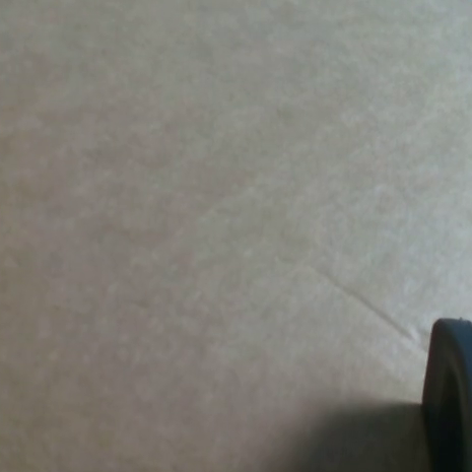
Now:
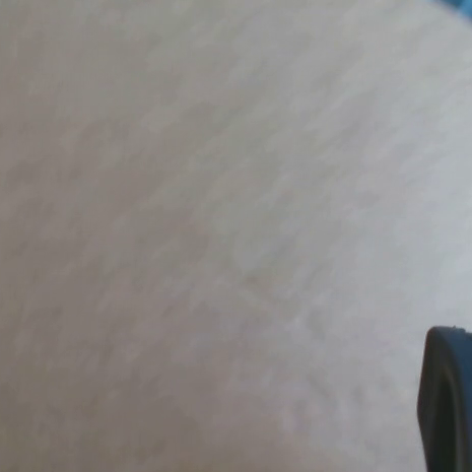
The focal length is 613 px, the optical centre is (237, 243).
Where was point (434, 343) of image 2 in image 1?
on the gripper
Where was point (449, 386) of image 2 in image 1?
on the gripper
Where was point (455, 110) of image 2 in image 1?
out of view
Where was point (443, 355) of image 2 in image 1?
on the gripper
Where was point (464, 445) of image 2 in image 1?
on the gripper
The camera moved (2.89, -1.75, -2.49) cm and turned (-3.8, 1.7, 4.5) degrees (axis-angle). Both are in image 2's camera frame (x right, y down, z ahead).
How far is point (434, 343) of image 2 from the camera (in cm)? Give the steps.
In image 1: it moves with the camera, so can't triangulate
Depth by eye ≈ 11.3 cm
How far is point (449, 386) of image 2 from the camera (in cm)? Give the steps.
In image 1: it moves with the camera, so can't triangulate
Depth by eye ≈ 9.7 cm
